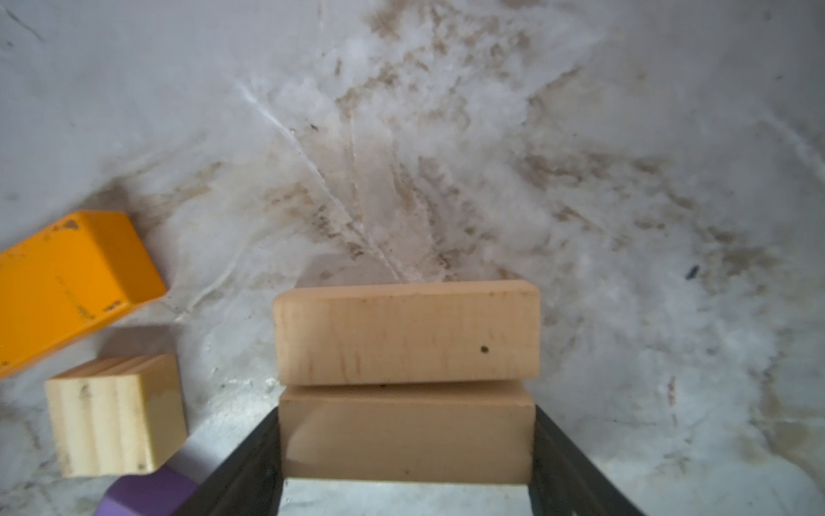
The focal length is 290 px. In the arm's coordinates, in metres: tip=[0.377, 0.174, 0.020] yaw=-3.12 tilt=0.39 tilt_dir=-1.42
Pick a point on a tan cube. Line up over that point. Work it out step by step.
Tan cube: at (116, 402)
Spot straight below the gripper: (402, 421)
Offset right in the picture ≈ -0.085 m
Offset up in the picture ≈ 0.011 m
Picture right, in the arm's axes = (cos(yaw), sin(yaw)) = (cos(-3.12), sin(-3.12)) = (-1.000, -0.022)
Picture up, in the arm's axes = (-sin(yaw), cos(yaw)) = (0.022, -1.000)
Move = offset right * picture right + offset up * picture up = -0.085 * (-1.000, -0.022) + 0.011 * (0.022, -1.000) = (0.085, -0.009) m
New position = tip + move = (0.377, 0.174) + (0.085, -0.009) = (0.462, 0.165) m
Distance to move = sqrt(0.085^2 + (-0.009)^2) = 0.085 m
Already lined up (within 0.02 m)? 0.085 >= 0.02, so no
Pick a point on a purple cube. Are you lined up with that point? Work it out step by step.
Purple cube: at (139, 495)
Spot straight below the gripper: (402, 421)
Offset right in the picture ≈ -0.084 m
Offset up in the picture ≈ -0.021 m
Picture right, in the arm's axes = (cos(yaw), sin(yaw)) = (cos(-3.12), sin(-3.12)) = (-1.000, -0.022)
Picture up, in the arm's axes = (-sin(yaw), cos(yaw)) = (0.022, -1.000)
Move = offset right * picture right + offset up * picture up = -0.084 * (-1.000, -0.022) + (-0.021) * (0.022, -1.000) = (0.084, 0.023) m
New position = tip + move = (0.377, 0.174) + (0.084, 0.023) = (0.461, 0.197) m
Distance to move = sqrt(0.084^2 + 0.023^2) = 0.087 m
Lined up (within 0.02 m)? 0.087 >= 0.02, so no
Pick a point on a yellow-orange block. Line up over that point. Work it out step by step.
Yellow-orange block: at (78, 276)
Spot straight below the gripper: (402, 421)
Offset right in the picture ≈ -0.091 m
Offset up in the picture ≈ 0.046 m
Picture right, in the arm's axes = (cos(yaw), sin(yaw)) = (cos(-3.12), sin(-3.12)) = (-1.000, -0.022)
Picture up, in the arm's axes = (-sin(yaw), cos(yaw)) = (0.022, -1.000)
Move = offset right * picture right + offset up * picture up = -0.091 * (-1.000, -0.022) + 0.046 * (0.022, -1.000) = (0.092, -0.044) m
New position = tip + move = (0.377, 0.174) + (0.092, -0.044) = (0.469, 0.130) m
Distance to move = sqrt(0.092^2 + (-0.044)^2) = 0.102 m
Already lined up (within 0.02 m)? 0.102 >= 0.02, so no
